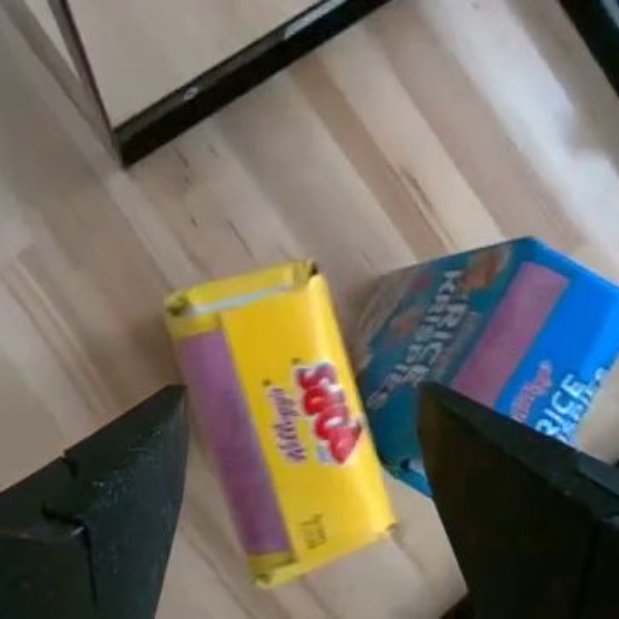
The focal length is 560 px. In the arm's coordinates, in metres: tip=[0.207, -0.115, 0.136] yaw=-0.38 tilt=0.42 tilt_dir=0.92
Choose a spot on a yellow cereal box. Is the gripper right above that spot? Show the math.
Yellow cereal box: pixel (281, 437)
Where the gripper would land: (282, 389)
Gap right in the picture ≈ -0.001 m
Gap up in the picture ≈ -0.012 m
Picture right, in the arm's axes = (cos(yaw), sin(yaw)) = (cos(-0.38), sin(-0.38)) = (0.929, -0.371)
Picture up, in the arm's axes = (-sin(yaw), cos(yaw)) = (0.371, 0.929)
Move = gap right × picture right + gap up × picture up = -0.001 × (0.929, -0.371) + (-0.012) × (0.371, 0.929) = (-0.005, -0.011) m
Target = tip + move = (0.207, -0.115) + (-0.005, -0.011) = (0.202, -0.126) m
Distance to move = √((-0.005)² + (-0.011)²) = 0.012 m
Lined up (within 0.02 m)? 0.012 < 0.02, so yes
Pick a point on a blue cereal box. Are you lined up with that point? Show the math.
Blue cereal box: pixel (504, 351)
Where the gripper would land: (282, 389)
Gap right in the picture ≈ 0.054 m
Gap up in the picture ≈ 0.010 m
Picture right, in the arm's axes = (cos(yaw), sin(yaw)) = (cos(-0.38), sin(-0.38)) = (0.929, -0.371)
Picture up, in the arm's axes = (-sin(yaw), cos(yaw)) = (0.371, 0.929)
Move = gap right × picture right + gap up × picture up = 0.054 × (0.929, -0.371) + 0.010 × (0.371, 0.929) = (0.054, -0.011) m
Target = tip + move = (0.207, -0.115) + (0.054, -0.011) = (0.261, -0.126) m
Distance to move = √(0.054² + (-0.011)²) = 0.055 m
Lined up (within 0.02 m)? 0.055 ≥ 0.02, so no
